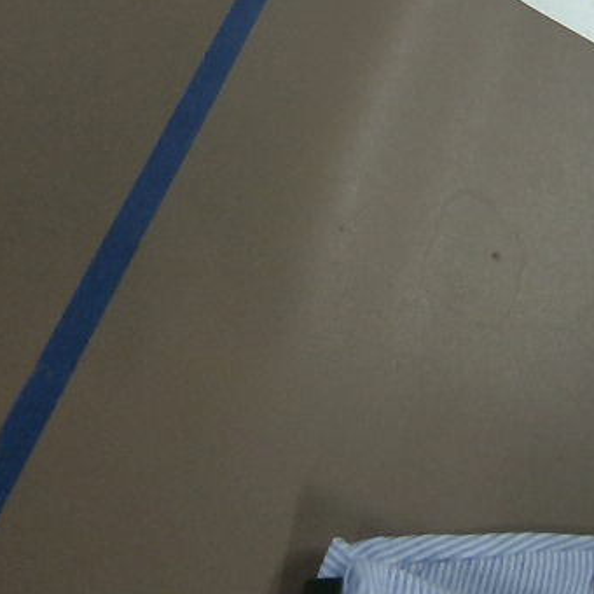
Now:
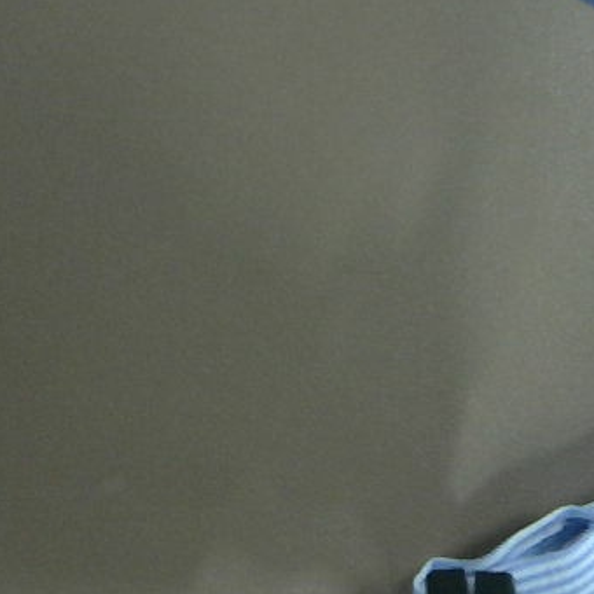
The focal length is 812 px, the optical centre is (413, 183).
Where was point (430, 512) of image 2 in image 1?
out of view
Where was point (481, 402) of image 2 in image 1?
out of view
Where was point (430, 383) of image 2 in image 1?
out of view
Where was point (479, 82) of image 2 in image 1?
out of view
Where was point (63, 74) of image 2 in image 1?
out of view
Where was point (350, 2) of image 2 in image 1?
out of view
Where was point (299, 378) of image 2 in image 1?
out of view
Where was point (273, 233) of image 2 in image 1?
out of view
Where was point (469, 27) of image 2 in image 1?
out of view
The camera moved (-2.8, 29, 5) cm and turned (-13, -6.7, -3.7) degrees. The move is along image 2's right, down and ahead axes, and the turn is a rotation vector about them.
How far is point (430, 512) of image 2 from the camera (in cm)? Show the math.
Match in image 1: out of view, so can't triangulate
Depth ≈ 16.4 cm
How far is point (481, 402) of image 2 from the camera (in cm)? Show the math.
Match in image 1: out of view, so can't triangulate
Depth ≈ 17.0 cm
